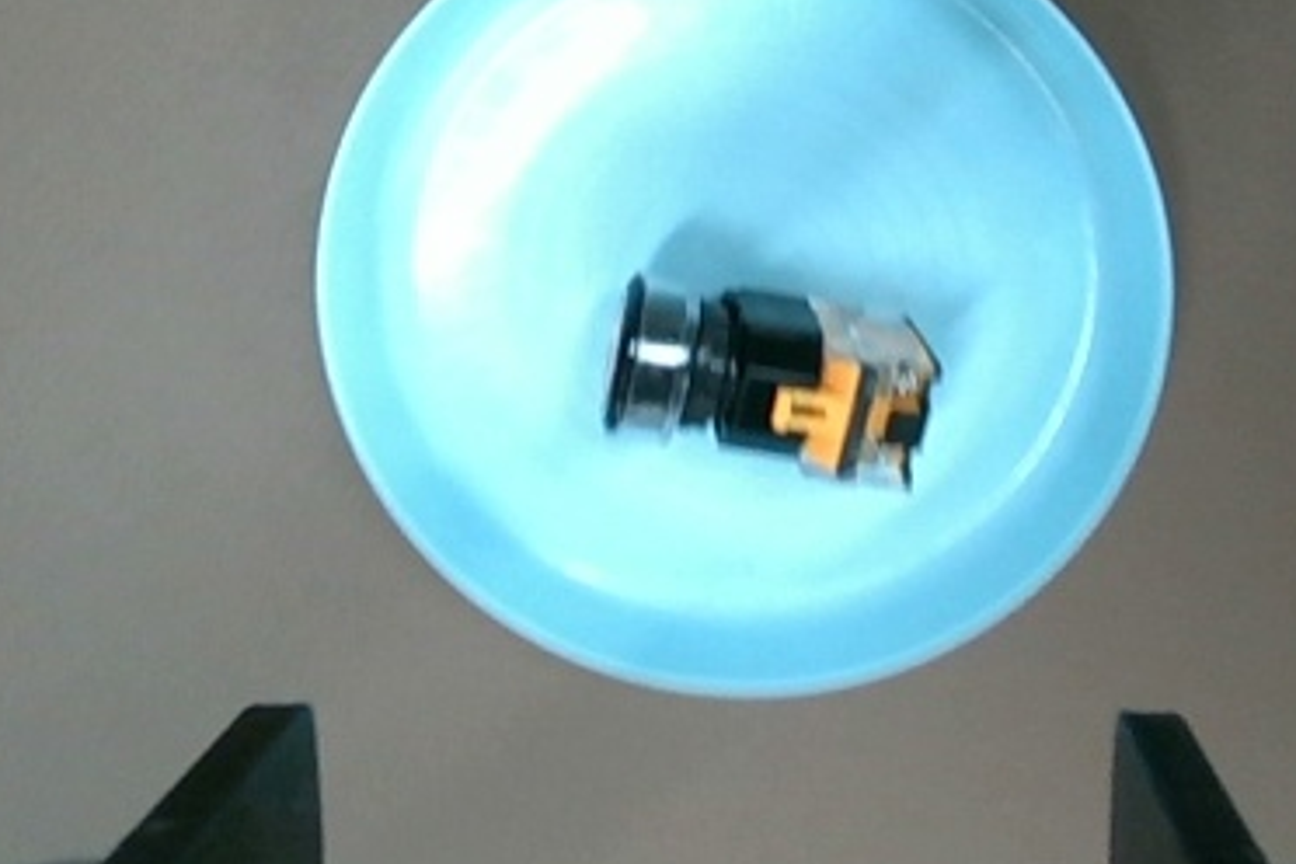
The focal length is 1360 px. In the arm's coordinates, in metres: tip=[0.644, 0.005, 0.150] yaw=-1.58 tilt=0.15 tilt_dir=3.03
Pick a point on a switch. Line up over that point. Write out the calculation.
Switch: at (771, 384)
Going straight down, the gripper lands at: (756, 442)
Error right in the image ≈ 0.004 m
Error up in the image ≈ 0.013 m
Image right, in the arm's axes = (cos(yaw), sin(yaw)) = (cos(-1.58), sin(-1.58)) = (-0.009, -1.000)
Image up, in the arm's axes = (-sin(yaw), cos(yaw)) = (1.000, -0.009)
Move = error right × image right + error up × image up = 0.004 × (-0.009, -1.000) + 0.013 × (1.000, -0.009) = (0.013, -0.004) m
Goal = tip + move = (0.644, 0.005) + (0.013, -0.004) = (0.657, 0.001) m
Length of the move = √(0.013² + (-0.004)²) = 0.014 m
Lined up before moving (within 0.02 m)? 0.014 < 0.02, so yes
